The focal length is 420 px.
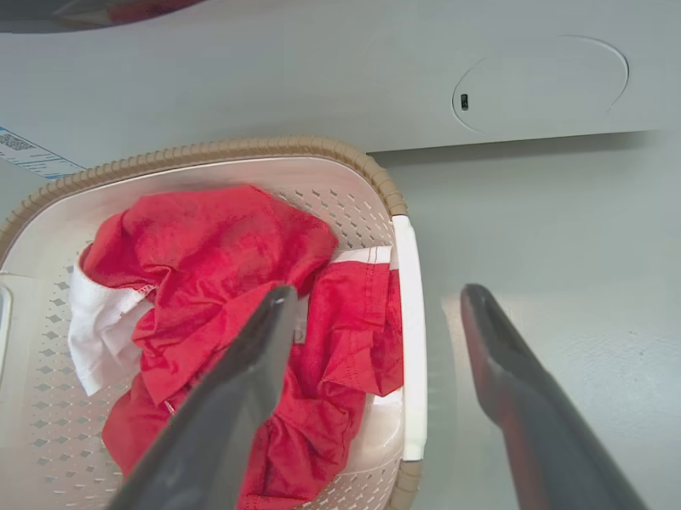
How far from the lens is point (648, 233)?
29.0 cm

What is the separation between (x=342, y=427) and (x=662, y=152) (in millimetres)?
317

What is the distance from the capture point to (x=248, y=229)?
0.849ft

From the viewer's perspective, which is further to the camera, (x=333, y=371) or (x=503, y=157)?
(x=503, y=157)

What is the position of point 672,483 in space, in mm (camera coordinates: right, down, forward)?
(212, 146, 231)

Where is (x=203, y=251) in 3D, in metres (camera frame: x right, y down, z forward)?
(-0.080, -0.002, 0.260)

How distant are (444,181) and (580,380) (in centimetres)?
18.6

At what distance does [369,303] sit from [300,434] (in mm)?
85

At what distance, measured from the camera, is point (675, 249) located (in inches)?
10.98

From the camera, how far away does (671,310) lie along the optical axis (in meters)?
0.267

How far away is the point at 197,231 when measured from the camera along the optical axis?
25.8cm

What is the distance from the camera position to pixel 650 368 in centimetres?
25.9

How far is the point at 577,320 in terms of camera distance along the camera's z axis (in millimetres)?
284

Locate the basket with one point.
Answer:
(206,153)

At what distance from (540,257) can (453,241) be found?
0.068m

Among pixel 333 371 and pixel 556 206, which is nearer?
pixel 333 371

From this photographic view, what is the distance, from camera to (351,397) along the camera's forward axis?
0.819 feet
